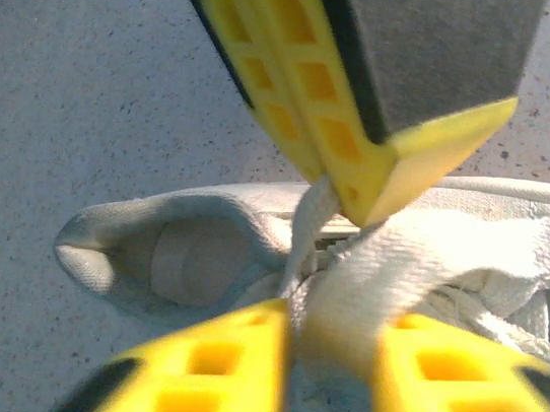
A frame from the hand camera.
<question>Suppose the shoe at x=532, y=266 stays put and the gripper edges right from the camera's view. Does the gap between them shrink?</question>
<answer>yes</answer>
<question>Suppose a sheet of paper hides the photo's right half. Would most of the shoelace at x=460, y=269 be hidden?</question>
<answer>yes</answer>
